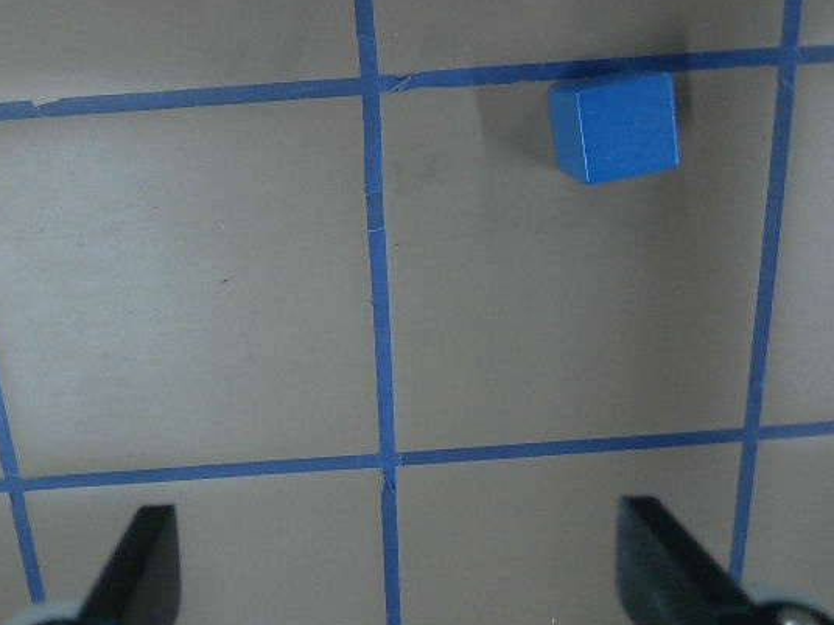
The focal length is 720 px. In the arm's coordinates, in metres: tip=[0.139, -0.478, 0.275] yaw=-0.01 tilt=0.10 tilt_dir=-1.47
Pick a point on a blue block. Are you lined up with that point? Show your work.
Blue block: pixel (613, 128)
Spot straight below the gripper: (354, 257)
Error right in the image ≈ 0.131 m
Error up in the image ≈ 0.075 m
Image right, in the arm's axes = (cos(yaw), sin(yaw)) = (cos(-0.01), sin(-0.01)) = (1.000, -0.010)
Image up, in the arm's axes = (-sin(yaw), cos(yaw)) = (0.010, 1.000)
Move = error right · image right + error up · image up = 0.131 · (1.000, -0.010) + 0.075 · (0.010, 1.000) = (0.132, 0.074) m
Goal = tip + move = (0.139, -0.478) + (0.132, 0.074) = (0.271, -0.404) m
Length of the move = √(0.132² + 0.074²) = 0.151 m
Lined up (within 0.02 m)? 0.151 ≥ 0.02, so no
